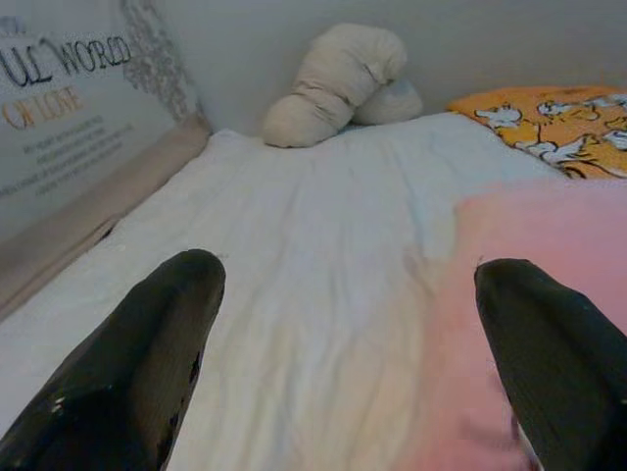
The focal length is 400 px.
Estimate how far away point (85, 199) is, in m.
0.70
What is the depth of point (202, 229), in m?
0.65
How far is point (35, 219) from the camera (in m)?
0.60
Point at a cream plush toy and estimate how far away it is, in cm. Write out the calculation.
Pixel: (338, 82)
Edge pixels: (319, 35), (344, 126)
Span in the image = √((344 - 319)² + (126 - 35)²) = 94 px
True span ≈ 23.8 cm
Depth = focal length × true span / span in the image = 400 × 23.8 / 94 = 101.3 cm
